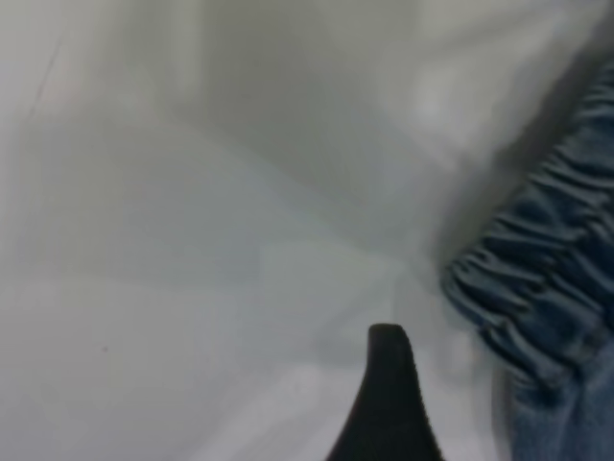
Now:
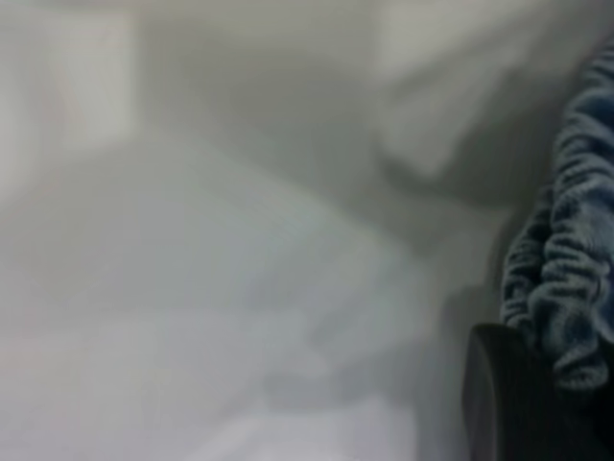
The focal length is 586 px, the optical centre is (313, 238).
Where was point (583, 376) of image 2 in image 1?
on the gripper
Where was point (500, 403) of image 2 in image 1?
on the gripper
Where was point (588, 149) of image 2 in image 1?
out of view
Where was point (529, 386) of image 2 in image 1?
on the gripper
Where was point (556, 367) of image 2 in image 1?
on the gripper
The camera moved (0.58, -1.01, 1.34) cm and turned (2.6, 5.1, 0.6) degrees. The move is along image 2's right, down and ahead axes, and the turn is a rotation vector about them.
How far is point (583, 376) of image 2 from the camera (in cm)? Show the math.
Match in image 1: it moves with the camera, so can't triangulate
Estimated depth ≈ 10.5 cm
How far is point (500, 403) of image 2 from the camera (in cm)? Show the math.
Match in image 1: it moves with the camera, so can't triangulate
Estimated depth ≈ 9.6 cm
